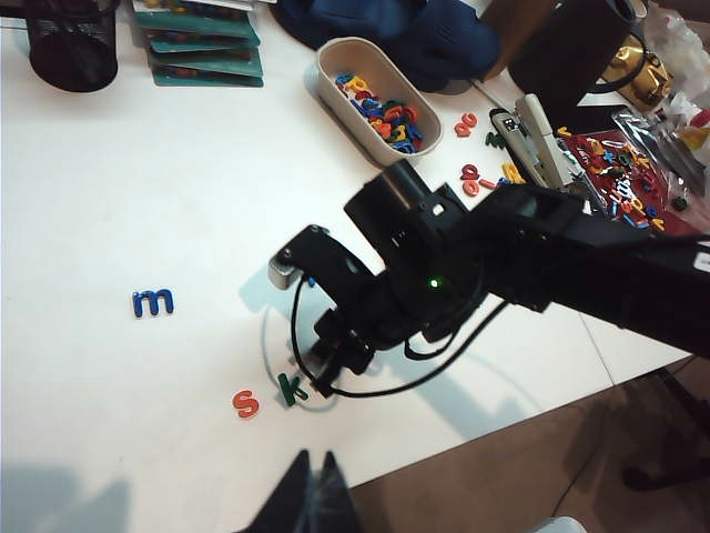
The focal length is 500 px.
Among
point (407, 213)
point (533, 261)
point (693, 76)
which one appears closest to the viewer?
point (533, 261)

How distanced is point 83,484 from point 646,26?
4.380 feet

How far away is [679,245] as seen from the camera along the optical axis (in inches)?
10.72

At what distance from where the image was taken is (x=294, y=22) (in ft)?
2.230

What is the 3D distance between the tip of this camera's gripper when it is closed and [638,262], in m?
0.231

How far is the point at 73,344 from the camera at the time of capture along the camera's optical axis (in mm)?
431

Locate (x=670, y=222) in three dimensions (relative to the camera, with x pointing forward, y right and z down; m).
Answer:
(0.853, 0.515, -0.076)

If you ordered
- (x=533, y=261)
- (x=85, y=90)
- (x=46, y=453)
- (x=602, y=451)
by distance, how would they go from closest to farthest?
(x=533, y=261) → (x=46, y=453) → (x=85, y=90) → (x=602, y=451)

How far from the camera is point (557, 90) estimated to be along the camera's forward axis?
2.760ft

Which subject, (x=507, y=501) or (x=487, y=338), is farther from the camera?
(x=507, y=501)

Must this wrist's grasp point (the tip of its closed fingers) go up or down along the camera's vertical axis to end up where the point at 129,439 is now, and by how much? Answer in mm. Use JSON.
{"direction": "down", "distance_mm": 103}

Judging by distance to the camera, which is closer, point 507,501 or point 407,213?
point 407,213

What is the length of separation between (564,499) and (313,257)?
1.290 meters

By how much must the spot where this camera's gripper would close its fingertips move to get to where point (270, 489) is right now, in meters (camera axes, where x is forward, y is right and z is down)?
(0.347, -0.073, 0.155)

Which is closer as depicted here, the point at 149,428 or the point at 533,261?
the point at 533,261

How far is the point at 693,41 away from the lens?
1.065 m

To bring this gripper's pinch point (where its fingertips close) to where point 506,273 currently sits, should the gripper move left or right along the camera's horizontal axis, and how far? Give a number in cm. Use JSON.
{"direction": "right", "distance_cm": 9.5}

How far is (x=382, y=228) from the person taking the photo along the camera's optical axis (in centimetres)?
35.7

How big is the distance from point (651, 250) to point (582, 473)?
139.1cm

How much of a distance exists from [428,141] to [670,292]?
45.2 cm

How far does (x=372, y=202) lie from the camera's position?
352mm

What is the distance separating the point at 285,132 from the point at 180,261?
8.59 inches

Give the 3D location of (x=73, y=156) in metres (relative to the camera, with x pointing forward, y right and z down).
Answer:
(0.502, -0.288, -0.111)

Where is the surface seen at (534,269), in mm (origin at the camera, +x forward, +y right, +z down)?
(293, 99, 1)

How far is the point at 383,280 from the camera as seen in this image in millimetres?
398

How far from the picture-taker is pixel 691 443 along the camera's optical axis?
1642 millimetres

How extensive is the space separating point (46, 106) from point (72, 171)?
82 millimetres
